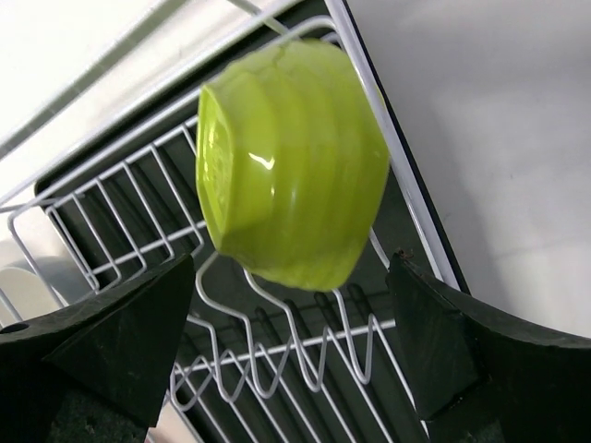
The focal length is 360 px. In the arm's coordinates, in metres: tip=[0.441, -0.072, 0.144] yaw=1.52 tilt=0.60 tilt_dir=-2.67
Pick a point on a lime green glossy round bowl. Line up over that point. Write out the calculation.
Lime green glossy round bowl: at (292, 166)
Spot straight below the gripper: (289, 264)
Gap right in the picture ≈ 0.008 m
Gap up in the picture ≈ 0.045 m
Picture right, in the arm's axes = (cos(yaw), sin(yaw)) = (cos(1.52), sin(1.52)) = (0.051, 0.999)
Picture up, in the arm's axes = (-sin(yaw), cos(yaw)) = (-0.999, 0.051)
Move = gap right · picture right + gap up · picture up = 0.008 · (0.051, 0.999) + 0.045 · (-0.999, 0.051) = (-0.045, 0.010) m
Target = tip + move = (0.441, -0.072) + (-0.045, 0.010) = (0.396, -0.062) m
Distance to move = √((-0.045)² + 0.010²) = 0.046 m
Lined up already (within 0.02 m)? 0.046 ≥ 0.02, so no
